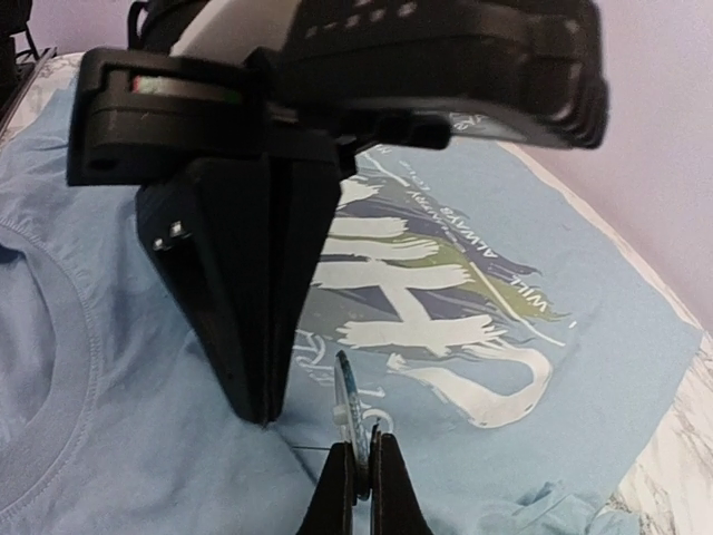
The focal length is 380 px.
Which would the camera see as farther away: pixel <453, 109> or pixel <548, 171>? That's pixel <548, 171>.
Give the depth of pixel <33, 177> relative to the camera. Around 21.4 cm.
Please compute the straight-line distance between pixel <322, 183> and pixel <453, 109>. About 6.6 cm apart.
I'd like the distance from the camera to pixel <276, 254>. Approximately 10.5 cm.
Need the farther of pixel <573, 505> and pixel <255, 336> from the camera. My answer is pixel <573, 505>.
